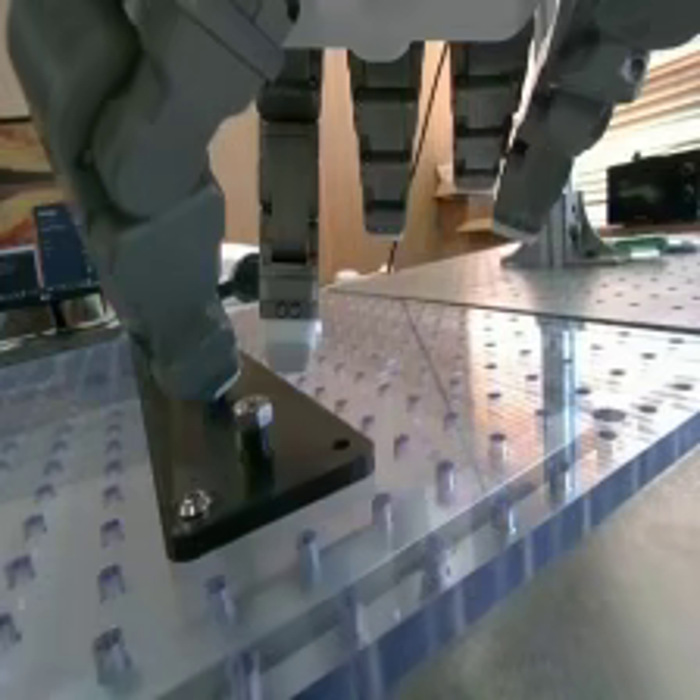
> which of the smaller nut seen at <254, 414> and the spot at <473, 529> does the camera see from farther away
The smaller nut seen at <254, 414>.
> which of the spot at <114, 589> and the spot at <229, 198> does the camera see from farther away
The spot at <229, 198>.
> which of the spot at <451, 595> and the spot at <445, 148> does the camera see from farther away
The spot at <445, 148>.
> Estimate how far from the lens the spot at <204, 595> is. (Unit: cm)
10.6 centimetres.
